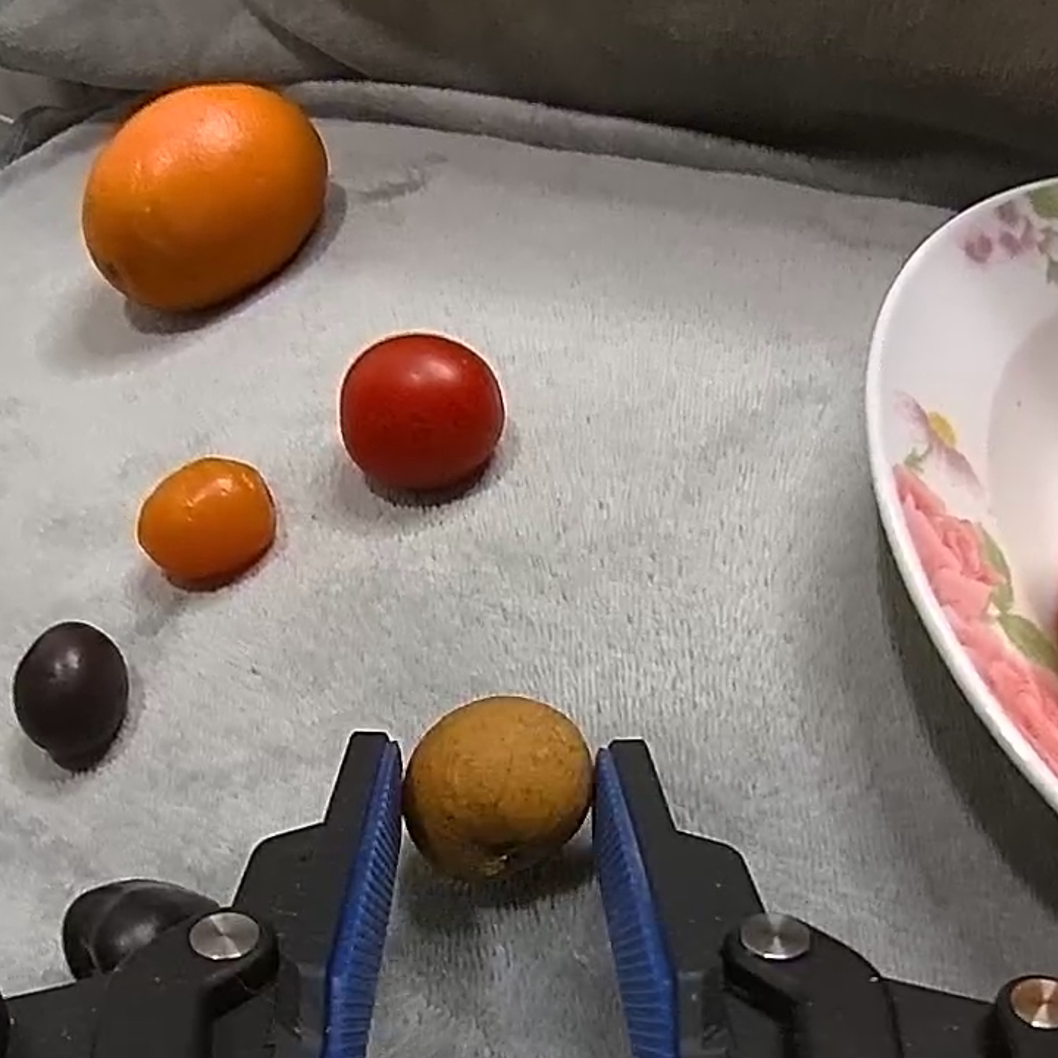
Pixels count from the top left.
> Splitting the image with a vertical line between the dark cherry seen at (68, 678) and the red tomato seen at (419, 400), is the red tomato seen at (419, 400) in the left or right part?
right
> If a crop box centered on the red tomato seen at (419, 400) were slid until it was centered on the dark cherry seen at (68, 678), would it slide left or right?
left
